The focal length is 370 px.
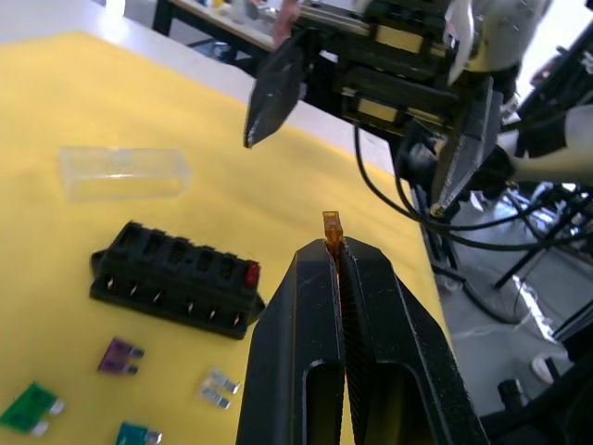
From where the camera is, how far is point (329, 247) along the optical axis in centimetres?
9.1

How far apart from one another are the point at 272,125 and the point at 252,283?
0.097 meters

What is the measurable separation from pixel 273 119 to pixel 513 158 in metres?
0.284

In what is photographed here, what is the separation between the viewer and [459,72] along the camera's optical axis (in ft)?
0.513

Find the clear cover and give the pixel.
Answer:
[119,171]

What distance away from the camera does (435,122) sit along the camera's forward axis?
6.81 inches

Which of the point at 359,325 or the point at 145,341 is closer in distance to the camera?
the point at 359,325

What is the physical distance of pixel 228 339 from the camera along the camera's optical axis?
0.731 feet

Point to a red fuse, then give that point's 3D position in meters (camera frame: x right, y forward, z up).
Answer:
(251, 273), at (-0.029, 0.225, -0.032)

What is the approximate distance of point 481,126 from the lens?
15.5 cm

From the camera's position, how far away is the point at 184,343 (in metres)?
0.212

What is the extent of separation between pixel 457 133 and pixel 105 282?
0.197m

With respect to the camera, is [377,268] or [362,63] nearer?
[377,268]

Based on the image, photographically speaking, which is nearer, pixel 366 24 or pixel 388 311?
pixel 388 311

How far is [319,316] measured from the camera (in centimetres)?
6.4

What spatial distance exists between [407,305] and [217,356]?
17.3cm

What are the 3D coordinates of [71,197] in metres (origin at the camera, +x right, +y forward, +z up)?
(-0.165, 0.262, 0.016)

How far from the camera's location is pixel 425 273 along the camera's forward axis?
381mm

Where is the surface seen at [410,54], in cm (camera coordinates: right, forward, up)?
(4.9, 16.0, 7.3)

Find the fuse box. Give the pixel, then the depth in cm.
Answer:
(176, 278), 20.7 cm

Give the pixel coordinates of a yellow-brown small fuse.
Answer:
(331, 226)
